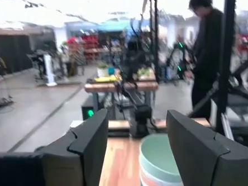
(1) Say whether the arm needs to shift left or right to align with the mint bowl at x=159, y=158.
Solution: right
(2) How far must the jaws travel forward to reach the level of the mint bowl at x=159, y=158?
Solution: 27.7 cm
